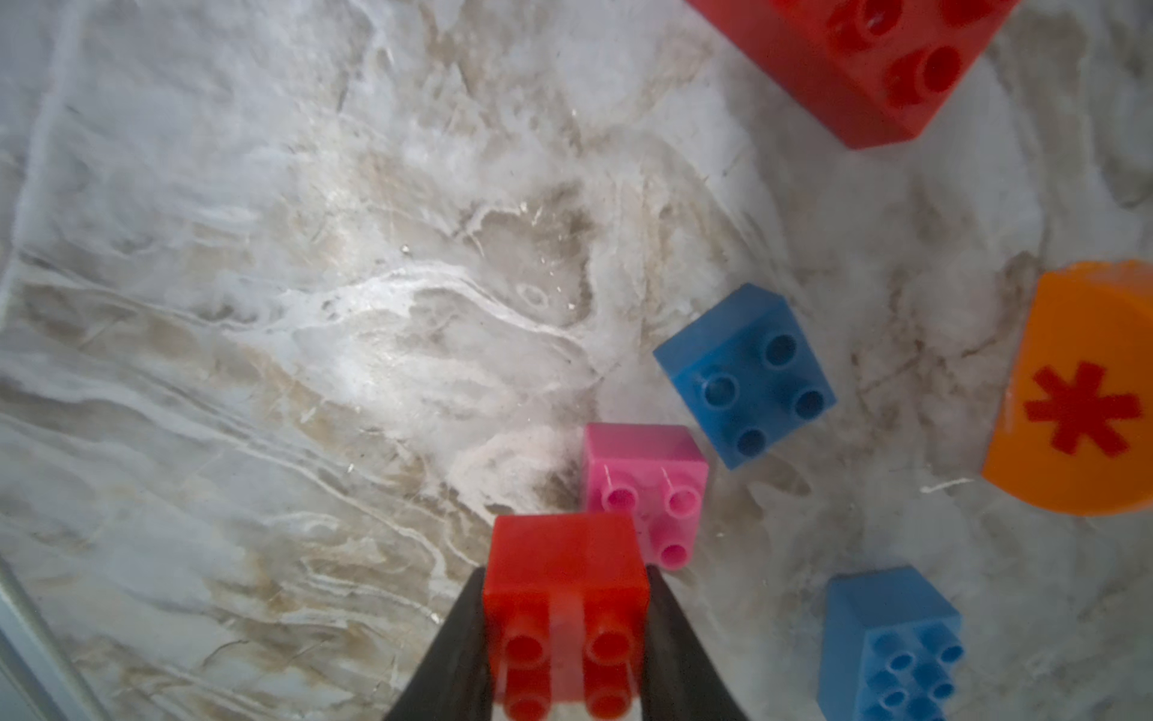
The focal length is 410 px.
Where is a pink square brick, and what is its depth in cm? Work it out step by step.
Pixel: (647, 480)
Edge pixels: (585, 494), (702, 499)
Span in pixels = √((702 − 585)² + (499 − 494)²) = 117 px
Physical span ≈ 3.1 cm
Depth = focal length × physical span ÷ span in pixels = 410 × 3.1 ÷ 117 = 10.9 cm
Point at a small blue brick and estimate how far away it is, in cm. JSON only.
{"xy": [746, 374], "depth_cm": 9.9}
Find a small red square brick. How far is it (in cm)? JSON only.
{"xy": [564, 561], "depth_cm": 8.1}
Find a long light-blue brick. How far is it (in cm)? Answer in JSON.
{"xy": [893, 644], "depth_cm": 12.9}
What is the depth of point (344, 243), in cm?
10.3
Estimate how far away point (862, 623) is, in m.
0.132
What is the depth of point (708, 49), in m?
0.093
